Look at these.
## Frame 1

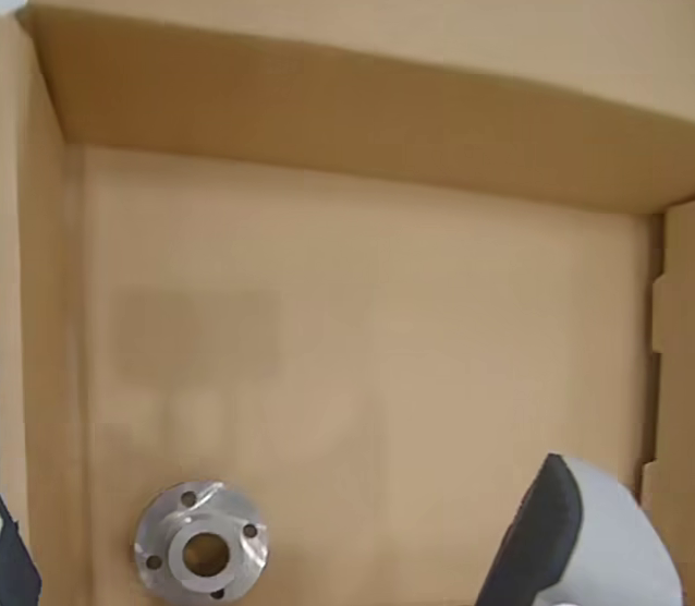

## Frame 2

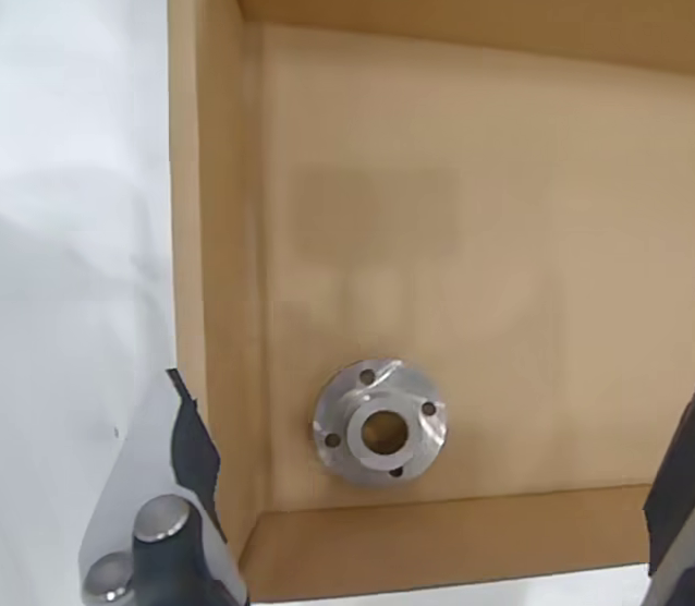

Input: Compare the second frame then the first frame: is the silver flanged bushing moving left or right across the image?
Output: left
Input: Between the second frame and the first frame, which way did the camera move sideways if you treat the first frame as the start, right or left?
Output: left
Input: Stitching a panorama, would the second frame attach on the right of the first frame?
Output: no
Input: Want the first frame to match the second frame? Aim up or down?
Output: down
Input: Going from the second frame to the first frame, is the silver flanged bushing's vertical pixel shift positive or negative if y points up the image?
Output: negative
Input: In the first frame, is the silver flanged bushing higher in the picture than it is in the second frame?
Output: no
